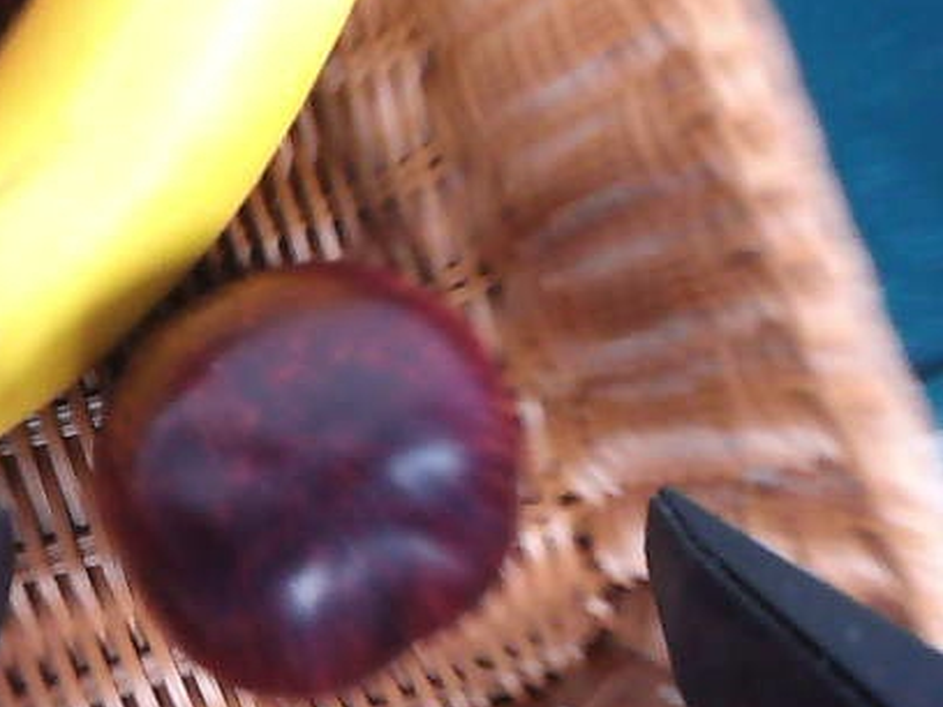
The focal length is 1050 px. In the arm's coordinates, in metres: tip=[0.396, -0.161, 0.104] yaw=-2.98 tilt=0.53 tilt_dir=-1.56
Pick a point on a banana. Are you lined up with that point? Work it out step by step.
Banana: at (75, 160)
Going straight down, the gripper lands at: (340, 524)
Gap right in the image ≈ -0.035 m
Gap up in the image ≈ 0.048 m
Image right, in the arm's axes = (cos(yaw), sin(yaw)) = (cos(-2.98), sin(-2.98)) = (-0.987, -0.161)
Image up, in the arm's axes = (-sin(yaw), cos(yaw)) = (0.161, -0.987)
Move = gap right × image right + gap up × image up = -0.035 × (-0.987, -0.161) + 0.048 × (0.161, -0.987) = (0.042, -0.042) m
Target = tip + move = (0.396, -0.161) + (0.042, -0.042) = (0.438, -0.203) m
Distance to move = √(0.042² + (-0.042)²) = 0.059 m
Lined up (within 0.02 m)? 0.059 ≥ 0.02, so no
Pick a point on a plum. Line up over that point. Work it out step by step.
Plum: at (317, 477)
Going straight down, the gripper lands at: (340, 524)
Gap right in the image ≈ -0.002 m
Gap up in the image ≈ 0.005 m
Image right, in the arm's axes = (cos(yaw), sin(yaw)) = (cos(-2.98), sin(-2.98)) = (-0.987, -0.161)
Image up, in the arm's axes = (-sin(yaw), cos(yaw)) = (0.161, -0.987)
Move = gap right × image right + gap up × image up = -0.002 × (-0.987, -0.161) + 0.005 × (0.161, -0.987) = (0.003, -0.005) m
Target = tip + move = (0.396, -0.161) + (0.003, -0.005) = (0.399, -0.166) m
Distance to move = √(0.003² + (-0.005)²) = 0.006 m
Already lined up (within 0.02 m)? 0.006 < 0.02, so yes
